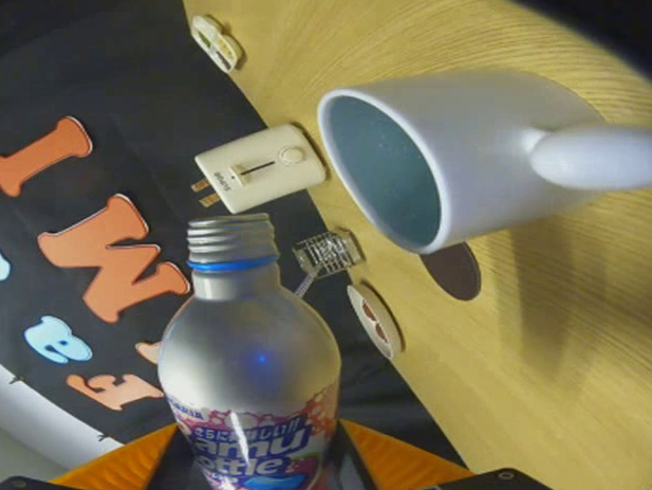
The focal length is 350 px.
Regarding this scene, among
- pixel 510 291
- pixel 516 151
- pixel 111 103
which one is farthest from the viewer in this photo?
pixel 111 103

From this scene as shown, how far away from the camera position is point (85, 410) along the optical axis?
3.230 ft

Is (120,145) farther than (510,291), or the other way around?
(120,145)

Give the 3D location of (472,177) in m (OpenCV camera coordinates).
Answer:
(0.045, -0.025, 0.096)

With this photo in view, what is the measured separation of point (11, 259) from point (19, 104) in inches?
20.21

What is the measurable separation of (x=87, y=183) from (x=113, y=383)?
0.825 meters

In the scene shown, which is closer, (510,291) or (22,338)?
(510,291)

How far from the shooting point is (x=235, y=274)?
0.103 meters

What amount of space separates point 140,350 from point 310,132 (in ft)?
3.063

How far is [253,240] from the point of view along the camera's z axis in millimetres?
107

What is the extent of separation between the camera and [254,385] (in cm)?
9.3

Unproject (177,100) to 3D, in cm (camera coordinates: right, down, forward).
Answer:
(-30.6, -39.4, 67.4)

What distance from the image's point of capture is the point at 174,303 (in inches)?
35.57

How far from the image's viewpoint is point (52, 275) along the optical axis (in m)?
0.742

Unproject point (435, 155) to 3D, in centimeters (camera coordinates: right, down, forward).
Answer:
(3.1, -2.9, 9.0)

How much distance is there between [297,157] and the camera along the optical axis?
46.0 centimetres

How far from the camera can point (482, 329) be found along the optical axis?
30.3 cm

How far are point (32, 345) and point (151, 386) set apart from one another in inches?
18.70

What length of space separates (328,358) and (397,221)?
0.066 metres

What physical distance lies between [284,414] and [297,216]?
0.789 m

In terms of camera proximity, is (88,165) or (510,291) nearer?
(510,291)

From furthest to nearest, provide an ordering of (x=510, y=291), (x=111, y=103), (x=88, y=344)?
(x=88, y=344), (x=111, y=103), (x=510, y=291)

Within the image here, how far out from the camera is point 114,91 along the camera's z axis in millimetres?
615
